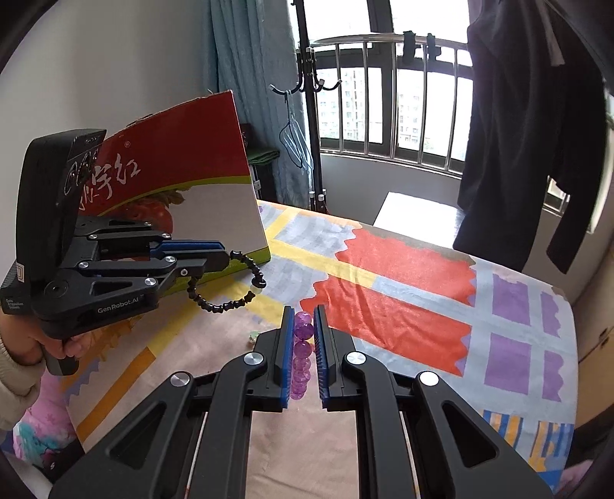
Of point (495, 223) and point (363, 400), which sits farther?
point (495, 223)

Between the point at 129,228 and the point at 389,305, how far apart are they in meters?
0.258

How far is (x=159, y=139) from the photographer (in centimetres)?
16.9

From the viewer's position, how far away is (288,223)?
36.7 cm

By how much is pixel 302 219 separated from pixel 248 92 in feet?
2.881

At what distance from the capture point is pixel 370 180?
1018mm

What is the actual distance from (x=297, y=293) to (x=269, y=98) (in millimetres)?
915

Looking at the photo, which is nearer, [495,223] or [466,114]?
[495,223]

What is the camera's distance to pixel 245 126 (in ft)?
3.146

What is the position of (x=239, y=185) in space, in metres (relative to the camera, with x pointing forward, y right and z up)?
(0.232, -0.065, 0.074)

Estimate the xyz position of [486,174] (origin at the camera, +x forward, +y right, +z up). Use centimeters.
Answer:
(46.7, 50.1, 22.5)

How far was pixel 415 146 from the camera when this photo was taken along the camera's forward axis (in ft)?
2.856

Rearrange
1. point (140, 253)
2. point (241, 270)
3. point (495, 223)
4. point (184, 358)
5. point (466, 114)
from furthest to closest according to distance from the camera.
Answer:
point (466, 114) > point (495, 223) > point (241, 270) > point (184, 358) > point (140, 253)

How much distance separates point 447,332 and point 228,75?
1.270 m

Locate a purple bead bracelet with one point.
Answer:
(301, 353)

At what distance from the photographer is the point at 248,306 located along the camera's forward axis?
25.8cm

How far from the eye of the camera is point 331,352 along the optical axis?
0.083m

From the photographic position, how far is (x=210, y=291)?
0.281m
